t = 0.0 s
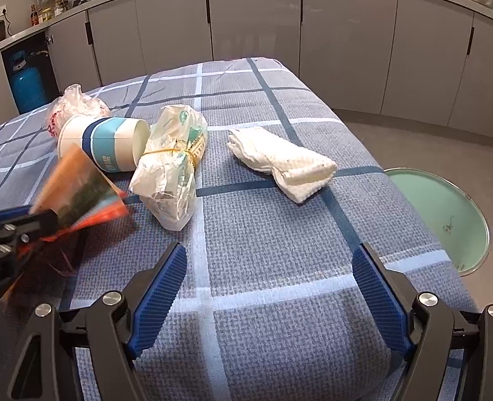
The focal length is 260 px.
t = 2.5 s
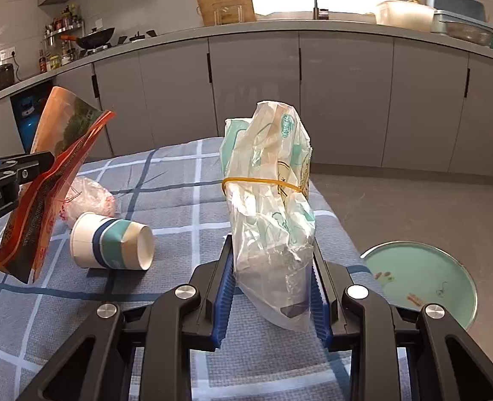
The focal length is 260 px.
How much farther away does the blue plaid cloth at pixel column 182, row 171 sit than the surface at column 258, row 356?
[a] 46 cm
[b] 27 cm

[b]

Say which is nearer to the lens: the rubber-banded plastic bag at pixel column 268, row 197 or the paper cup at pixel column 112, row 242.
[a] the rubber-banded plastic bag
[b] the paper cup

[a]

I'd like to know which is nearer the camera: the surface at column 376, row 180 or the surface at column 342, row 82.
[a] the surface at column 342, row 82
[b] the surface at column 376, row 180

[a]

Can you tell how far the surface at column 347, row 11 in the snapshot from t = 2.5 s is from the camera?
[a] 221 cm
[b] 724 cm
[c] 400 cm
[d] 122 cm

[d]

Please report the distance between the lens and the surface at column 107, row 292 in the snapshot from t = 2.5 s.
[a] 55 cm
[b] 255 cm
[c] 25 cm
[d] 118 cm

[c]

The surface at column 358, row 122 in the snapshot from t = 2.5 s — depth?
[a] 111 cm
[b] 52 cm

[a]

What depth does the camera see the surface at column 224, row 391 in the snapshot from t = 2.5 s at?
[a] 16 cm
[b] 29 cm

[a]

